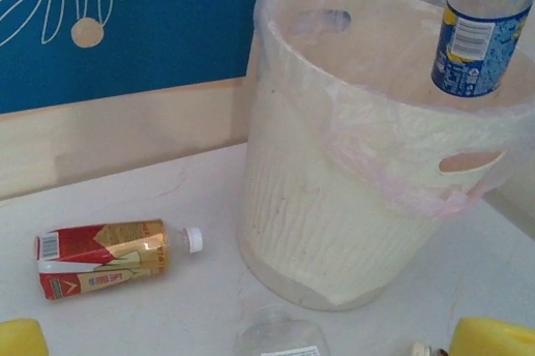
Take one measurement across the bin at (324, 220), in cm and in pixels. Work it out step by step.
Real size: about 23.6 cm
Edges: (251, 127), (527, 153)
Size in the image = sqrt((527 - 251)^2 + (153 - 127)^2) = 277 px
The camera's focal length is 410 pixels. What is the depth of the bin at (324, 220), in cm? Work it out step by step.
Depth = focal length * real size / size in the image = 410 * 23.6 / 277 = 34.9 cm
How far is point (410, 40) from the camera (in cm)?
48.0
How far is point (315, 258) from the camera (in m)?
0.424
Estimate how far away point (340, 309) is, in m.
0.490
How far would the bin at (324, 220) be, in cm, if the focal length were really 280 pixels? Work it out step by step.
Depth = focal length * real size / size in the image = 280 * 23.6 / 277 = 23.9 cm
